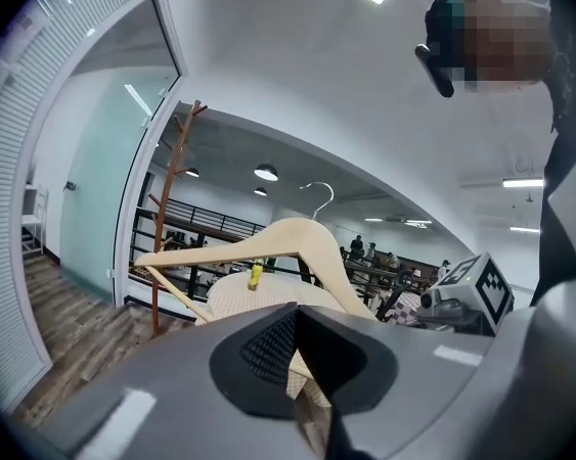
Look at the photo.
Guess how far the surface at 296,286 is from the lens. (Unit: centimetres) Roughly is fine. Its depth is about 128 centimetres.
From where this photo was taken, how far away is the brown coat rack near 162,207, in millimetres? Somewhere near 677 millimetres.
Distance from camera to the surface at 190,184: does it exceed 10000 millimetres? No
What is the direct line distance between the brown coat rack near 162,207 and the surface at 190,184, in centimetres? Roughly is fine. Best guess: 765 centimetres.
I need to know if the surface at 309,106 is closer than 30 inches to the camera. No
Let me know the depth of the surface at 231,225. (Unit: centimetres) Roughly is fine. 769 centimetres, roughly.
